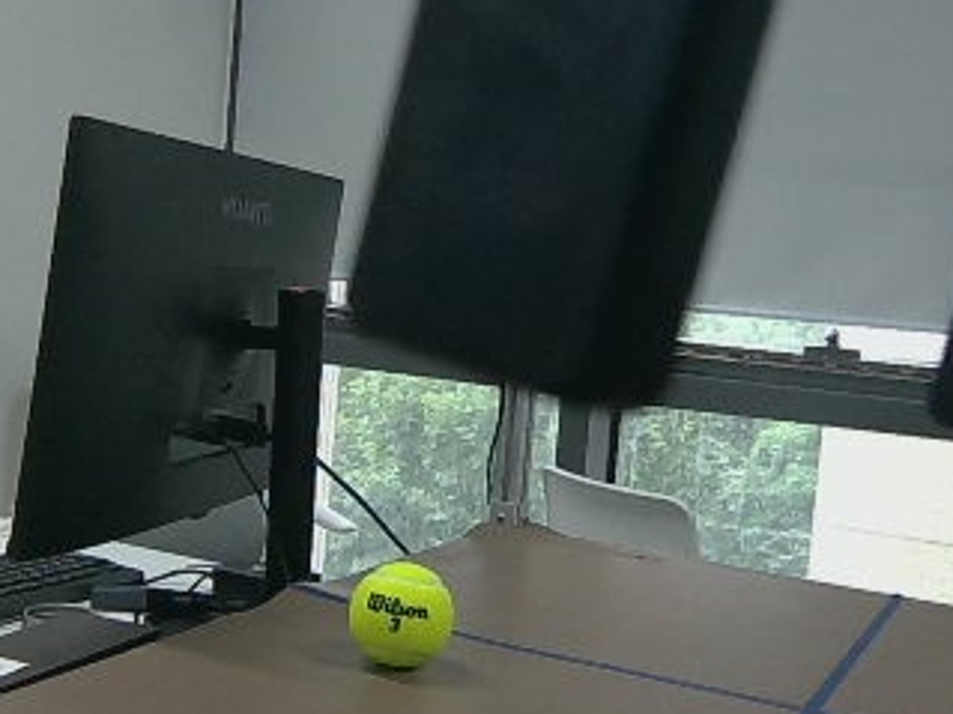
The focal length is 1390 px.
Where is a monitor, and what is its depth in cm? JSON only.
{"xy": [177, 357], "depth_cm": 112.6}
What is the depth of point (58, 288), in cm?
95.4
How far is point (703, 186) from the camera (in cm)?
13.4
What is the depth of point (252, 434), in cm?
127.9
